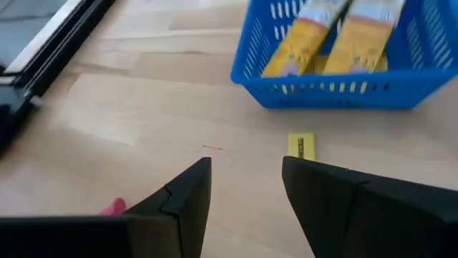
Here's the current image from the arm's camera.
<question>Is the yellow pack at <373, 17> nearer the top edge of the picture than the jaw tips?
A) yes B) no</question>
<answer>A) yes</answer>
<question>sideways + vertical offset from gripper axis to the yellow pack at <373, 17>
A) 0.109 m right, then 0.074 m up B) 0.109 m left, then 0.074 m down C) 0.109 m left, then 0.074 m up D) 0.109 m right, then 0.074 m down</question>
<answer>A) 0.109 m right, then 0.074 m up</answer>
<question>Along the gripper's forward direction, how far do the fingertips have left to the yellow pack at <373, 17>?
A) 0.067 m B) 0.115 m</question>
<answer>B) 0.115 m</answer>
